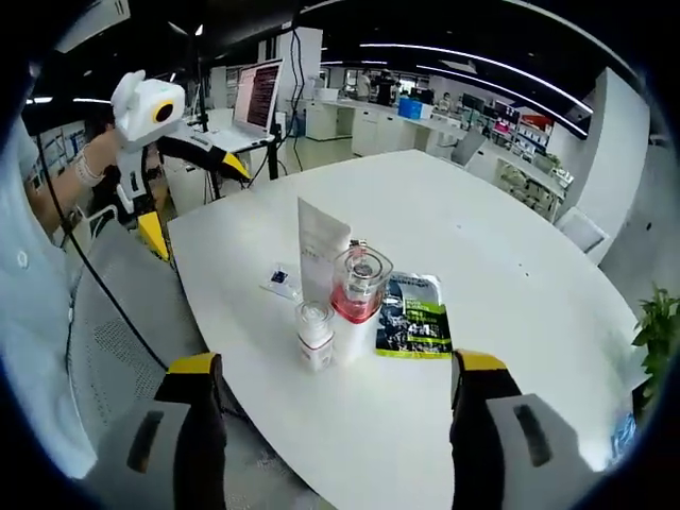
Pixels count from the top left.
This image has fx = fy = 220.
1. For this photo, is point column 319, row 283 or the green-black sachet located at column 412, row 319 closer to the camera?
It looks like point column 319, row 283 is nearer.
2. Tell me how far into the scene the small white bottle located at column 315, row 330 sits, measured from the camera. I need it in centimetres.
Estimated at 17.8 centimeters.
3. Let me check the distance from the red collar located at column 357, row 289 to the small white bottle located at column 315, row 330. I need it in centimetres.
The distance is about 5.2 centimeters.
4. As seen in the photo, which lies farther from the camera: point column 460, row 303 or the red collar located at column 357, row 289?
The more distant is point column 460, row 303.
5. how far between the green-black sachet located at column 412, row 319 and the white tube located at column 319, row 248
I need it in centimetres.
20.3 centimeters
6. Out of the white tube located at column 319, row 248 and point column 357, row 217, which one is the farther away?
I think point column 357, row 217.
